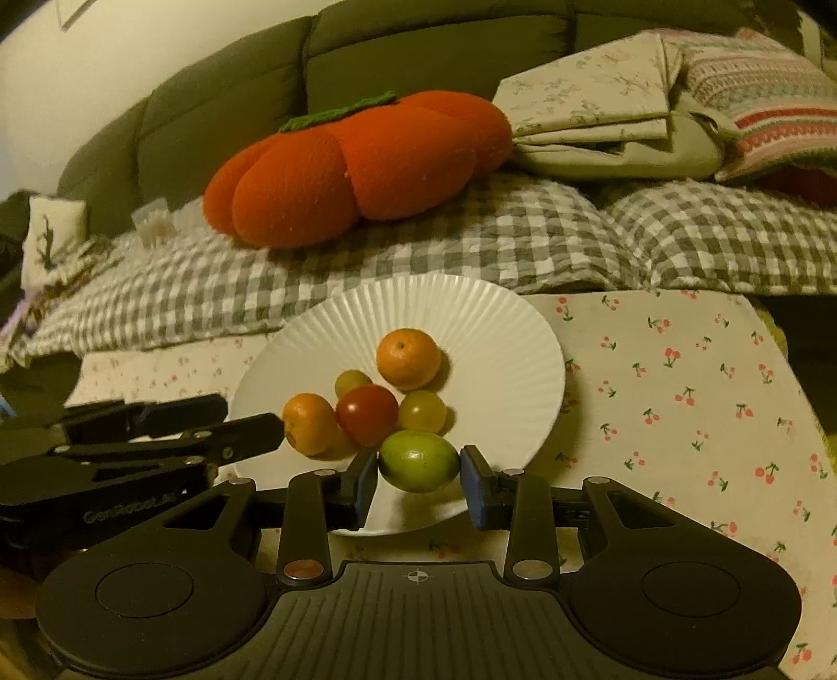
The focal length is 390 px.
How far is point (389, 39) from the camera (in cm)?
60.4
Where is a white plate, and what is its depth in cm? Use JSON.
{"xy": [504, 386], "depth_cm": 23.0}
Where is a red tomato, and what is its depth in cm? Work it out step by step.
Position in the image: (367, 411)
Endpoints: (346, 434), (391, 392)
Apparent span = √((391 − 346)² + (434 − 392)²) = 62 px
Real span ≈ 3.6 cm
Depth = focal length × real span ÷ apparent span = 390 × 3.6 ÷ 62 = 22.6 cm
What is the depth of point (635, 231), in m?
0.347
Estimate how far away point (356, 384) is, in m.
0.251
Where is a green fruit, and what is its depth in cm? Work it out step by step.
Position in the image: (417, 461)
Endpoints: (416, 492), (421, 431)
Apparent span = √((421 − 416)² + (492 − 431)²) = 61 px
Real span ≈ 2.2 cm
Depth = focal length × real span ÷ apparent span = 390 × 2.2 ÷ 61 = 14.1 cm
